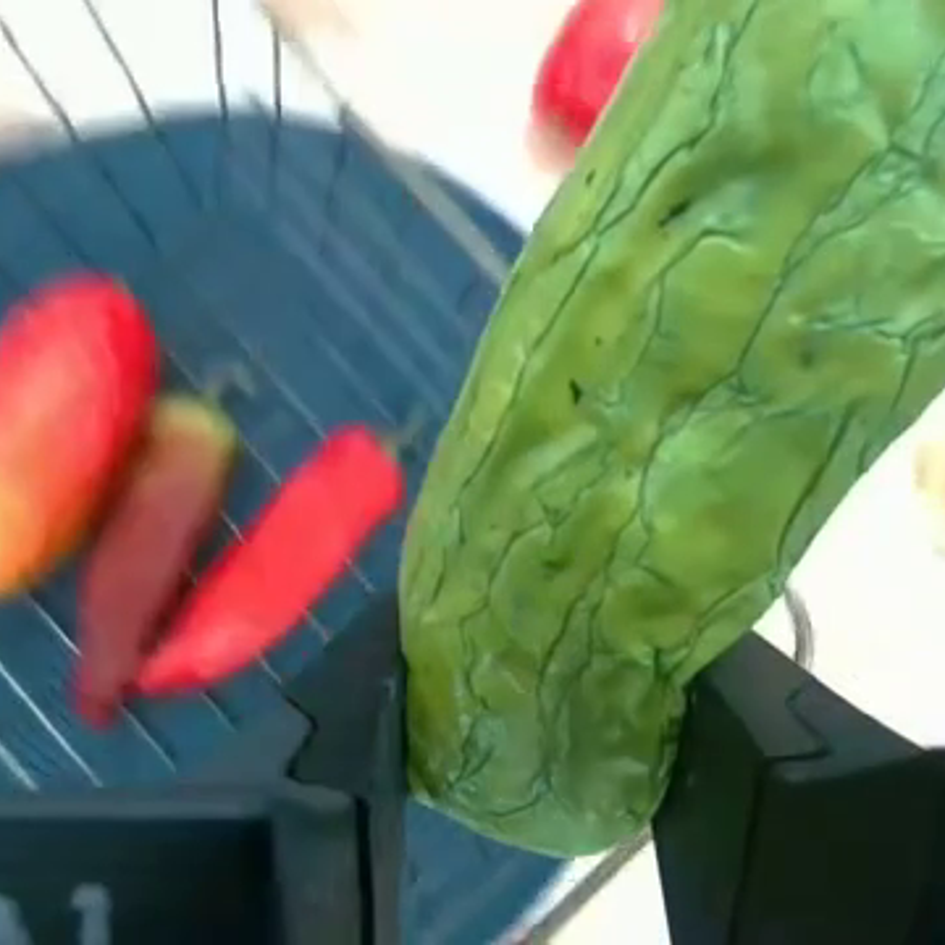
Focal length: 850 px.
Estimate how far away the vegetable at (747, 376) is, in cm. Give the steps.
Physical span: about 3.5 cm
Edges: (525, 246), (881, 454)
Span in pixels = sqrt((881 - 525)^2 + (454 - 246)^2) = 412 px
Distance from the camera = focal length * physical span / span in pixels = 850 * 3.5 / 412 = 7.2 cm
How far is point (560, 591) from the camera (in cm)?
7.7
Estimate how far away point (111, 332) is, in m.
0.300
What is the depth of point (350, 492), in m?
0.326
